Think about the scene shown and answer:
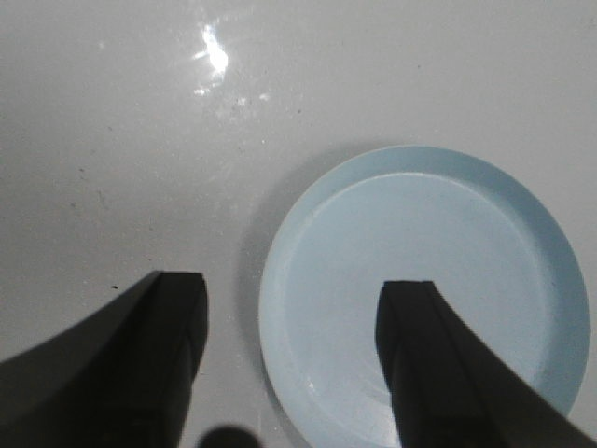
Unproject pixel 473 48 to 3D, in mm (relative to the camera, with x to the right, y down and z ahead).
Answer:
(117, -104, 310)

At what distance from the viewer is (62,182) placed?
26.4cm

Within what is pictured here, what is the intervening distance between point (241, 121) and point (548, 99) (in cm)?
20.4

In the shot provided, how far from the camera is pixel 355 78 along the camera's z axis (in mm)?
296

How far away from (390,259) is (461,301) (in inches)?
1.91

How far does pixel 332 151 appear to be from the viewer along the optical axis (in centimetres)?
28.5

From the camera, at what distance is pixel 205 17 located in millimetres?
295

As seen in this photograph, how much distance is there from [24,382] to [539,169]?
30.4 centimetres

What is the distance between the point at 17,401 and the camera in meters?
0.065

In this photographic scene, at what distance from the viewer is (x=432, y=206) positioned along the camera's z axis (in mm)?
284

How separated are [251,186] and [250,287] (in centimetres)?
6.0

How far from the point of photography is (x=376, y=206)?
0.280 meters

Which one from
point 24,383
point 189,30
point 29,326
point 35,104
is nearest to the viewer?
point 24,383

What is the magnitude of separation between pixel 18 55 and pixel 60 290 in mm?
144

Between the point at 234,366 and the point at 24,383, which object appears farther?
the point at 234,366

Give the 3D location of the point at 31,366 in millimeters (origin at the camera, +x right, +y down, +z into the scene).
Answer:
(-42, 26, 73)

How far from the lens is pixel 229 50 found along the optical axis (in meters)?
0.291

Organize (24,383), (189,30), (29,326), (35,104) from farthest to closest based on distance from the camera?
(189,30) > (35,104) > (29,326) > (24,383)

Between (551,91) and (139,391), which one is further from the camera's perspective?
(551,91)

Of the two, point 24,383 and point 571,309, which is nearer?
point 24,383

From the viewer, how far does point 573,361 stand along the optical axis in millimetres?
274

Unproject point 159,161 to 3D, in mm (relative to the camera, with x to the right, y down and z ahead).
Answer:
(-83, -24, 272)

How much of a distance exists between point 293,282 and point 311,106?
0.361 feet
